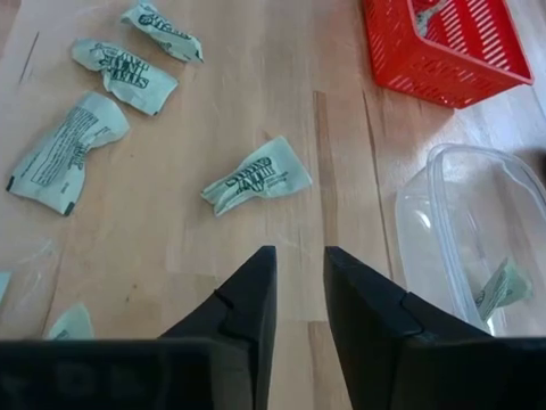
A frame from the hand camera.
The actual distance between the point at [292, 244] and the point at [334, 37] is close to 17.9 centimetres.
Relative to the camera, the point at [292, 244] is deeper than the point at [40, 298] by 5.5 centimetres.
From the camera's viewpoint, the farther of the point at [159, 206] and the point at [73, 301] is the point at [159, 206].
